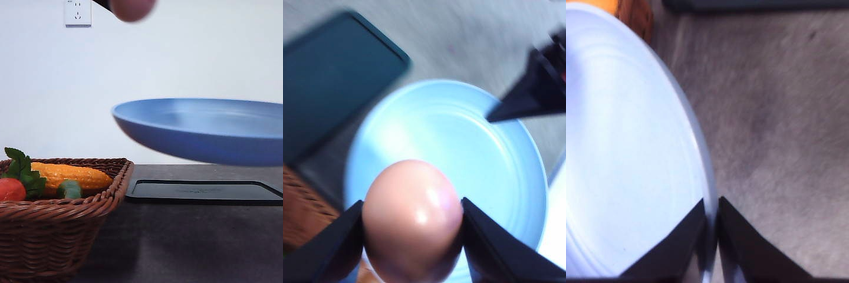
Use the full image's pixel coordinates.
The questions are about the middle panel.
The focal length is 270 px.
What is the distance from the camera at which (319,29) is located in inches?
16.82

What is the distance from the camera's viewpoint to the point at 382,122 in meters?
0.253

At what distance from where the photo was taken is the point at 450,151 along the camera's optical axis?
0.283m

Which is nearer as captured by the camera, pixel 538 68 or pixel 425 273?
pixel 425 273

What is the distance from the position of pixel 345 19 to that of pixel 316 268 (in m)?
0.455

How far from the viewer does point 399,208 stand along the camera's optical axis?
0.092 metres

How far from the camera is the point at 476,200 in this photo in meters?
0.277

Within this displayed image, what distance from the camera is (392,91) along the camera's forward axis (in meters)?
0.413

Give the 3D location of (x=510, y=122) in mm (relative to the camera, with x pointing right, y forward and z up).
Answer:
(91, 289, 20)

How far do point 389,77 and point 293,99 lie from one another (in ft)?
0.471

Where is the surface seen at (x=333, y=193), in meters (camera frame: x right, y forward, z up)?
(-0.115, 0.337, -0.065)

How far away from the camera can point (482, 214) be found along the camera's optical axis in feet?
0.355

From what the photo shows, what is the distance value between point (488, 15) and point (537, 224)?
41.6 cm

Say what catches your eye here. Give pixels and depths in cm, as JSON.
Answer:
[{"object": "egg", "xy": [412, 221], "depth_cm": 9.0}]

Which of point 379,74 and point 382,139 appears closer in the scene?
point 382,139

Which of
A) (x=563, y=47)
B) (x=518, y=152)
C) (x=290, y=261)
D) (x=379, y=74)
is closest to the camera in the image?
(x=290, y=261)

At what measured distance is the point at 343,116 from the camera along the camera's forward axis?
14.81 inches

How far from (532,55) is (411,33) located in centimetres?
25.9
